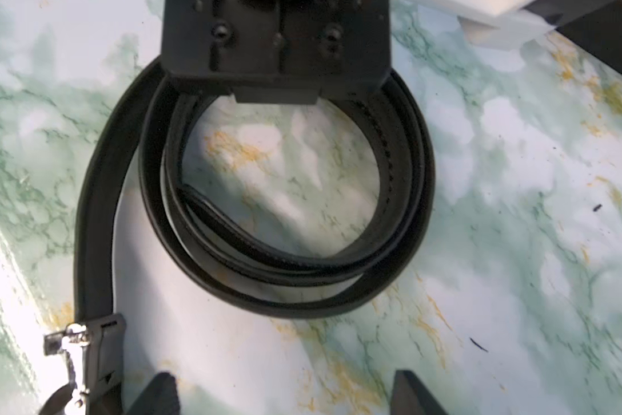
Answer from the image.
- Which edge of the photo, right or left, is the buckle at pixel column 74, row 396 farther from?
- Right
- Which side edge of the image does the buckle at pixel column 74, row 396 manage to be nearer to than the coiled belt at pixel column 274, row 282, left or right?
- Left
